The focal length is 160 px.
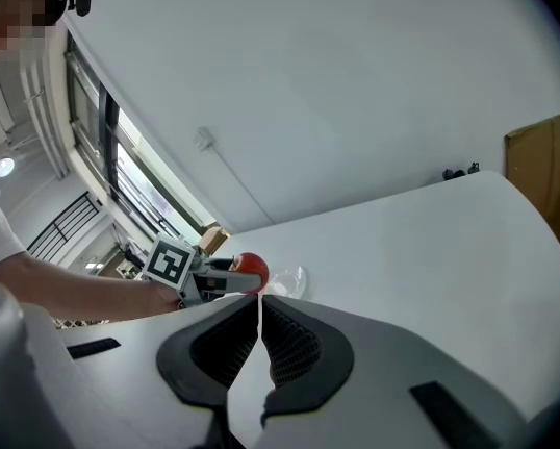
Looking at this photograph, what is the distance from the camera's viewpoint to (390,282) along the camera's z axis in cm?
27.2

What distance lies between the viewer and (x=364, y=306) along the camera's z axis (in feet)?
0.893

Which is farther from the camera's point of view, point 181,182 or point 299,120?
point 181,182

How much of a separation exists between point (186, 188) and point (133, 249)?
2.984 meters

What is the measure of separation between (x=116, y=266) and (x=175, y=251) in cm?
417.0

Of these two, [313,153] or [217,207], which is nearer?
[313,153]

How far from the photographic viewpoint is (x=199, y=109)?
0.489m

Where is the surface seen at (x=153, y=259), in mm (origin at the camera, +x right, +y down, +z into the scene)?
(-177, 54, 181)

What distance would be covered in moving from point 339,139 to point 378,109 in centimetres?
14.7

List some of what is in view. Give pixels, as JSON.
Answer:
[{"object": "plate", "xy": [287, 282]}]

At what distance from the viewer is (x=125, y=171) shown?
146.5 centimetres

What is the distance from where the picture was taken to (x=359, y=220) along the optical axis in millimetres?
454

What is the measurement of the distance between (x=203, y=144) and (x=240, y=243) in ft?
1.651

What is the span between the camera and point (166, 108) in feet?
1.652

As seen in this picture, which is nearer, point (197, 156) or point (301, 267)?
point (301, 267)

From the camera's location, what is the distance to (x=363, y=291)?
11.64 inches

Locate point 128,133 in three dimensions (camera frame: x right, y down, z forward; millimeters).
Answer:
(-1589, -957, 1065)

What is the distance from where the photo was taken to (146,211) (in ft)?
6.041
